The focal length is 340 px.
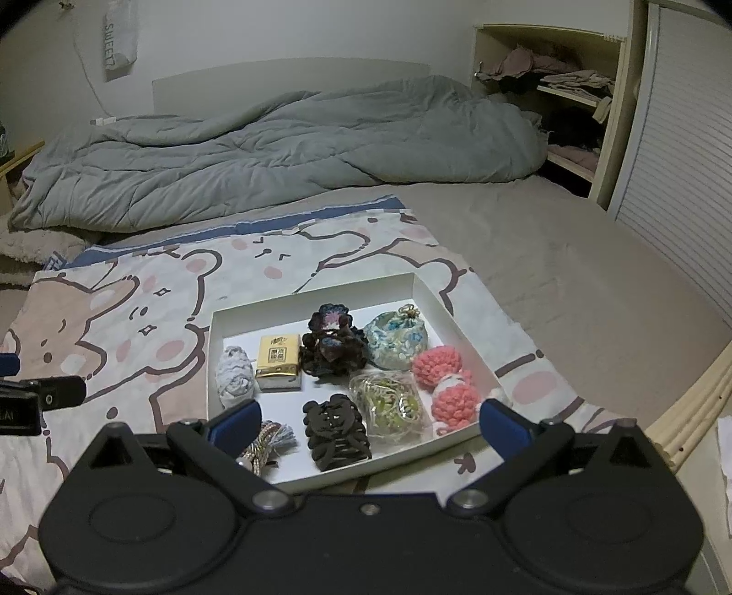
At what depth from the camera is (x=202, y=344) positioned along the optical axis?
0.46 metres

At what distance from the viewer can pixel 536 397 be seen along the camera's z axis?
37.7cm

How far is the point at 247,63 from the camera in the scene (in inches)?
38.26

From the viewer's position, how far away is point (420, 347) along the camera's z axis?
44.0 cm

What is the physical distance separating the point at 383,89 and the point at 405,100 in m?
0.09

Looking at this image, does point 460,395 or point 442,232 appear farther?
point 442,232

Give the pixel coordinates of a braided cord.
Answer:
[268,439]

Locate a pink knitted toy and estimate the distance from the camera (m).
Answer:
[446, 380], 0.378 m

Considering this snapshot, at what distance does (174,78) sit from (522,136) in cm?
133.0

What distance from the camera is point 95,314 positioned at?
1.630 feet

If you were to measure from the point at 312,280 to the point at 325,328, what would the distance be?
0.20m

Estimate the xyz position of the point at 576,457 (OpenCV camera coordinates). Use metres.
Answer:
(0.057, 0.039, 0.077)

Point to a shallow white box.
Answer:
(317, 295)

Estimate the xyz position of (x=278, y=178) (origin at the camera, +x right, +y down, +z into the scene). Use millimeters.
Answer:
(-259, -380, 847)

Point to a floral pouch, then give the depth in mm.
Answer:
[398,338], 442 mm

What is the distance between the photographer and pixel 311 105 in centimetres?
101.7

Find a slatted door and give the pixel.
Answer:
[676,151]

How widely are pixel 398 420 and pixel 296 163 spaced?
30.87 inches

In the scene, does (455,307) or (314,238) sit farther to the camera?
(314,238)

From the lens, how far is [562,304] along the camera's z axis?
22.71 inches

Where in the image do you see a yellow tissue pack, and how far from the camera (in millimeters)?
(277, 361), 411 millimeters

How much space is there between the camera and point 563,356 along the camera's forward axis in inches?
18.76

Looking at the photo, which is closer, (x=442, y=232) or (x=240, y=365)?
(x=240, y=365)
